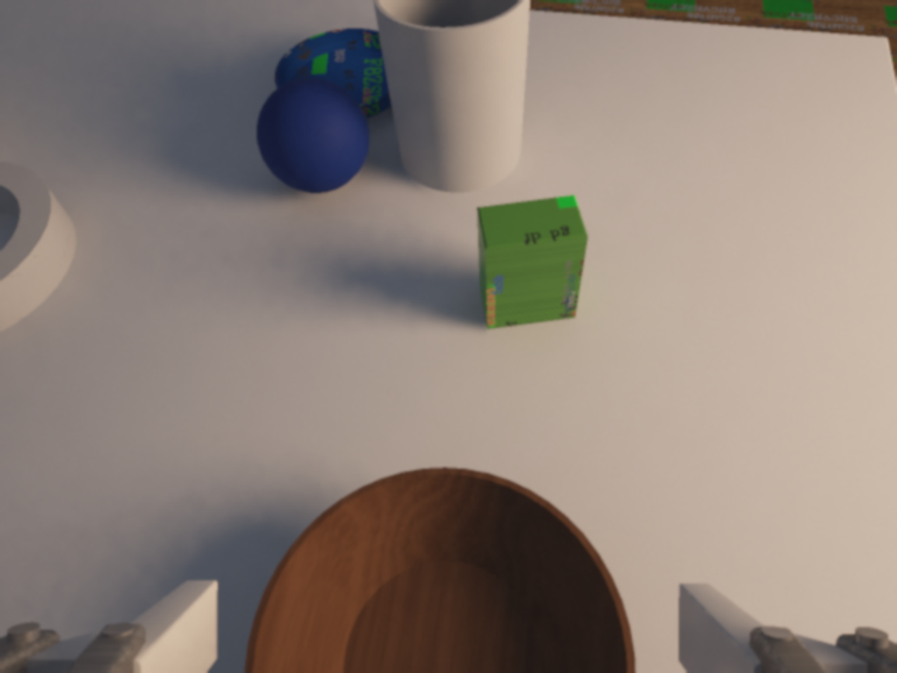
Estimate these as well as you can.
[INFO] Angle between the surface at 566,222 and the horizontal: 0 degrees
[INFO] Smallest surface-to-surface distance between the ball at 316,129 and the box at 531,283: 8.8 centimeters
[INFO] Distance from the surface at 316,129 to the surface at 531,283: 12.9 centimeters
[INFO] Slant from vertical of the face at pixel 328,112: 52 degrees
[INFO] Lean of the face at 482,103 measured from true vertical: 1 degree
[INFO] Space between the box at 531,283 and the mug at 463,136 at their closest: 6.5 centimeters
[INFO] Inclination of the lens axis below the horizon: 55 degrees
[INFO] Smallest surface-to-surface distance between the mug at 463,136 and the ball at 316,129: 1.4 centimeters
